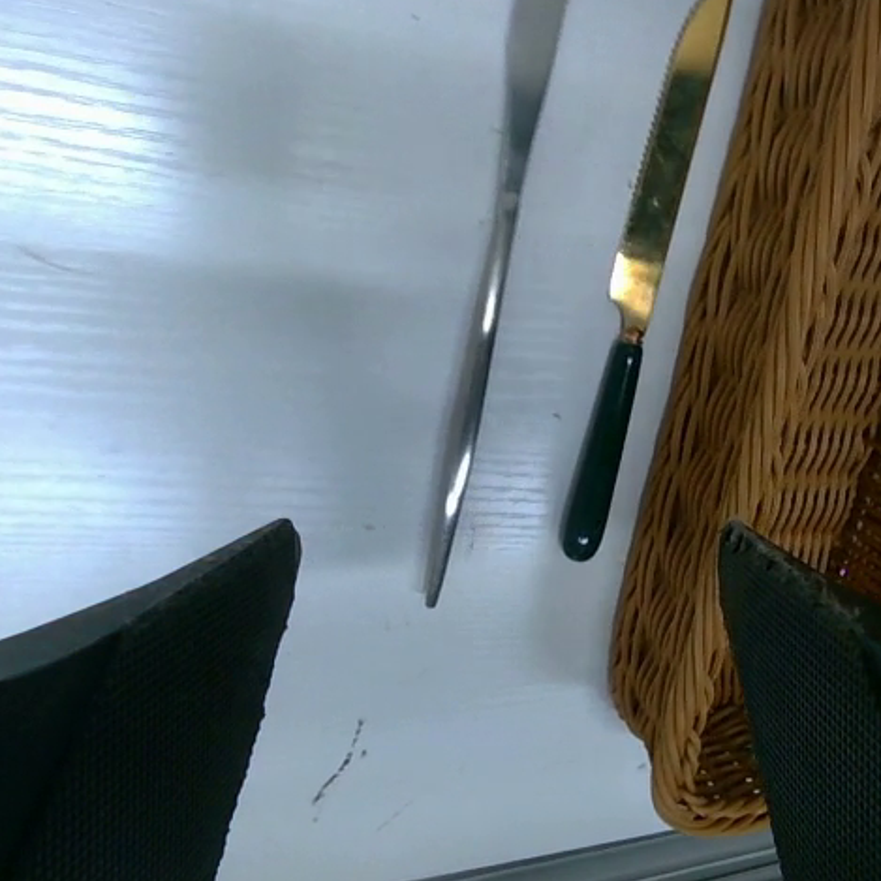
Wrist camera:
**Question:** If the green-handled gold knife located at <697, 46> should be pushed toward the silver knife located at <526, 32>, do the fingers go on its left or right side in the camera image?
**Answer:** right

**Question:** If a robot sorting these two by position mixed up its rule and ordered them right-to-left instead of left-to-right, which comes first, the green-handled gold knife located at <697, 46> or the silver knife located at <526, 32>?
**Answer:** the green-handled gold knife

